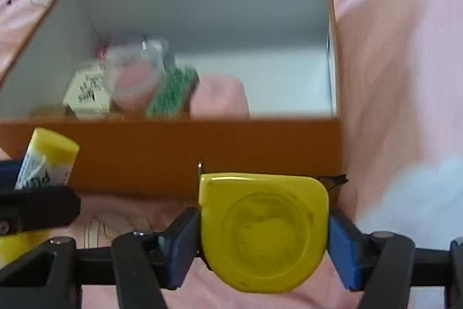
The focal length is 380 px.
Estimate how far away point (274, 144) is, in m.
0.241
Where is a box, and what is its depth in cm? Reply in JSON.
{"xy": [169, 150], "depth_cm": 25.8}
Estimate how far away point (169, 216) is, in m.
0.316
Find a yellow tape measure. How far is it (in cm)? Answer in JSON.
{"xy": [265, 231], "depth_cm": 13.0}
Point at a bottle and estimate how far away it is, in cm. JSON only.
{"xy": [45, 165], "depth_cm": 13.7}
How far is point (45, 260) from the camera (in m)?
0.076
